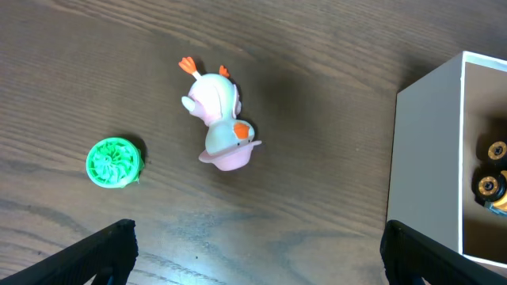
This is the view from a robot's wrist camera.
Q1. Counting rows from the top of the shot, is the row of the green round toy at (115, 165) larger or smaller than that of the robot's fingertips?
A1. smaller

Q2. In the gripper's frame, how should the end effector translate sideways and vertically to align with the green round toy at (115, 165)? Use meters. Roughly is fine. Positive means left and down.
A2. +0.14, +0.06

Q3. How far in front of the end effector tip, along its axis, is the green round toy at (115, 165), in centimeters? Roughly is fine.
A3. 15

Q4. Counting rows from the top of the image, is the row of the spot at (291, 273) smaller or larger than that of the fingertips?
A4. larger

